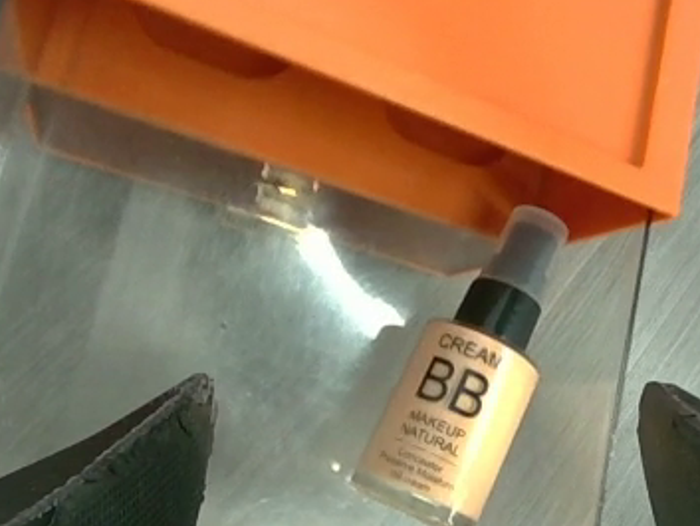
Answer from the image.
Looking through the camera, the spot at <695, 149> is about 38.9 centimetres away.
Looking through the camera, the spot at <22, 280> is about 28.2 centimetres away.
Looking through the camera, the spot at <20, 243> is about 28.4 centimetres away.
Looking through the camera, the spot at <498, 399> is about 20.6 centimetres away.
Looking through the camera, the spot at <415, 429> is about 20.8 centimetres away.
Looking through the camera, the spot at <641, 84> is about 19.8 centimetres away.
